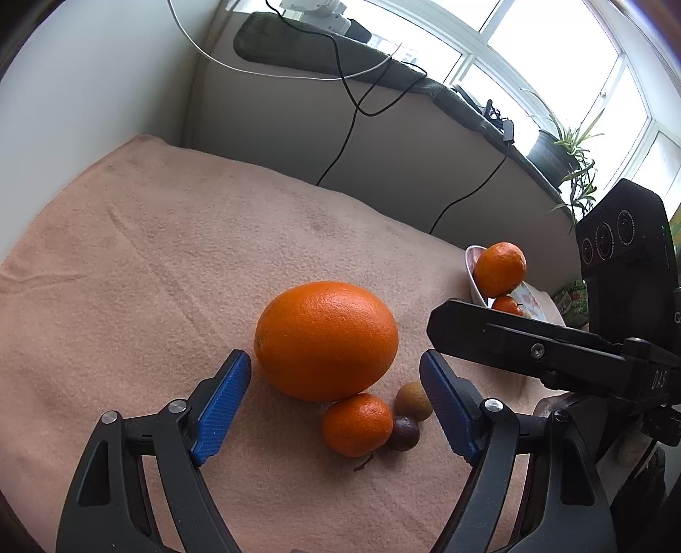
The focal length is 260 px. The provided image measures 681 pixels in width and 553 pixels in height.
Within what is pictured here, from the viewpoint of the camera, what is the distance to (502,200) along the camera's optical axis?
45.2 centimetres

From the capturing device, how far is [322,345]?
0.109m

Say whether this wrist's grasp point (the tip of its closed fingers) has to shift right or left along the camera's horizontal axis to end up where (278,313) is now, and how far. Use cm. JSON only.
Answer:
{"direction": "left", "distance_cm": 2.5}

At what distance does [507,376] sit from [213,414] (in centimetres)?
27.9

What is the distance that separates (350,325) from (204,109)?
0.426 meters

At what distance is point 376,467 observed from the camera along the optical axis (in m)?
0.122

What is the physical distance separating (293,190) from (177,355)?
0.201m

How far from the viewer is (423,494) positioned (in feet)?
0.383

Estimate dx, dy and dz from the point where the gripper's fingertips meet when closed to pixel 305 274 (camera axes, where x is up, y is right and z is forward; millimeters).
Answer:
(42, -23, 68)

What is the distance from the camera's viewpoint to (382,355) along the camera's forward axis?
0.123m

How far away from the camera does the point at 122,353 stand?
0.336 feet

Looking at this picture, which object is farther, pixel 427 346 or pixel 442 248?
pixel 442 248

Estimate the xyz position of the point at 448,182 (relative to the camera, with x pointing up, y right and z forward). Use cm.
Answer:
(18.5, 20.7, 42.3)

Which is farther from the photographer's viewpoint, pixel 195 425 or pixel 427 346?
pixel 427 346

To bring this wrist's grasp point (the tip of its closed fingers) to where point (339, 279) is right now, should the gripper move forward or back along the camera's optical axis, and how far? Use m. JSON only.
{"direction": "forward", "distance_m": 0.079}

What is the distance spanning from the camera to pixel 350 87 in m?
0.309

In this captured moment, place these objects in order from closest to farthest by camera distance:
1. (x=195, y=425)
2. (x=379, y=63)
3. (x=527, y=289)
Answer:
(x=195, y=425) < (x=379, y=63) < (x=527, y=289)

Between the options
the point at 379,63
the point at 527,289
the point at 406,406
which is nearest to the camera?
the point at 406,406

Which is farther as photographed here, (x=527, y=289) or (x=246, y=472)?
(x=527, y=289)

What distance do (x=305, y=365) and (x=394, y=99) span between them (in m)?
0.392

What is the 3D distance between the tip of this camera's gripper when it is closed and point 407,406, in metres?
0.063

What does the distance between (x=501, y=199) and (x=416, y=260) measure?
342 millimetres

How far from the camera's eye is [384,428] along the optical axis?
0.113 m

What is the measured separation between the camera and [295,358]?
0.352ft

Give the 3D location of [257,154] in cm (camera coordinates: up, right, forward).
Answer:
(21.3, -12.9, 38.3)

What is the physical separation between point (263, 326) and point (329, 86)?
0.364 meters

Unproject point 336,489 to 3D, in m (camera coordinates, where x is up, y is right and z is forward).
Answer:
(-0.108, 0.000, 0.106)
